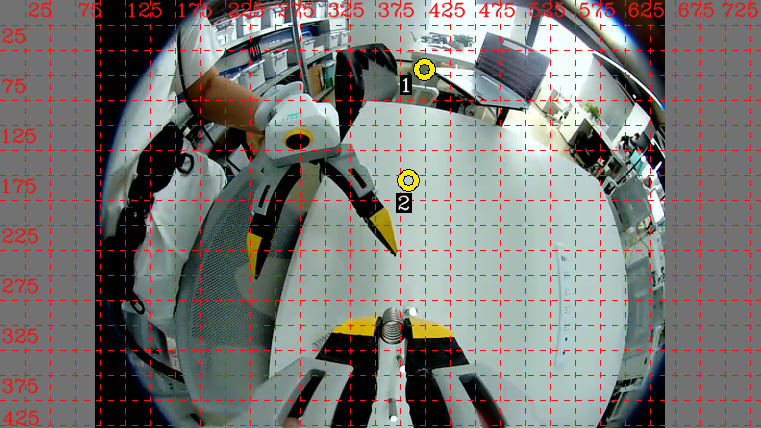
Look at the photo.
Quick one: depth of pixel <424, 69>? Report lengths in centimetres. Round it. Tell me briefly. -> That's 136 cm.
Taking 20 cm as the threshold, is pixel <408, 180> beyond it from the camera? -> yes
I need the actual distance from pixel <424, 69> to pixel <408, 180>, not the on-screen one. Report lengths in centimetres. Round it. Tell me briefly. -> My estimate is 178 cm.
